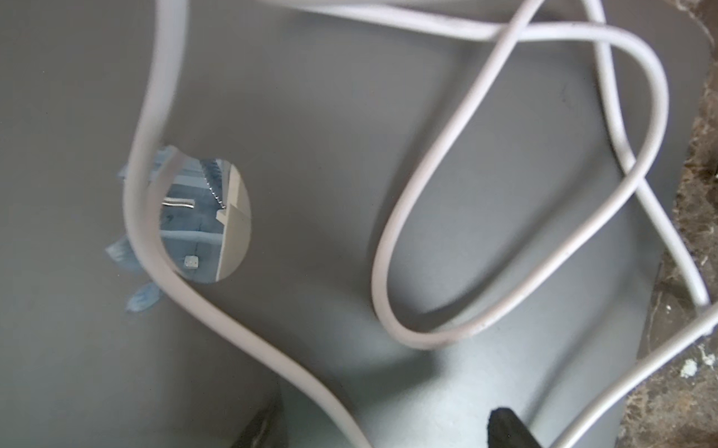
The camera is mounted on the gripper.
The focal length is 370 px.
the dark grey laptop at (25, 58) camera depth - 8.1 cm
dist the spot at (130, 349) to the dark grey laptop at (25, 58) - 6.2 cm
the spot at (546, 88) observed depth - 11.0 cm
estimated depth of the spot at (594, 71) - 11.4 cm
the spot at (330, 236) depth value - 9.9 cm
